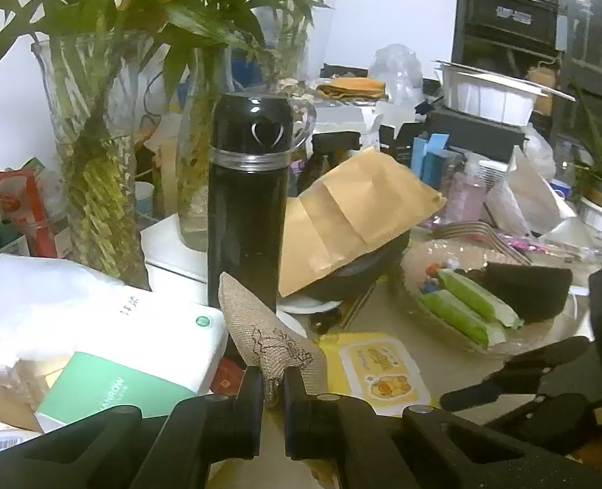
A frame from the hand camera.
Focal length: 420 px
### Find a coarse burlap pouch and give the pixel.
(269, 339)

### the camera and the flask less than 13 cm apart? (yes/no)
No

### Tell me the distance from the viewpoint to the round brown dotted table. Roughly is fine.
Not in this picture

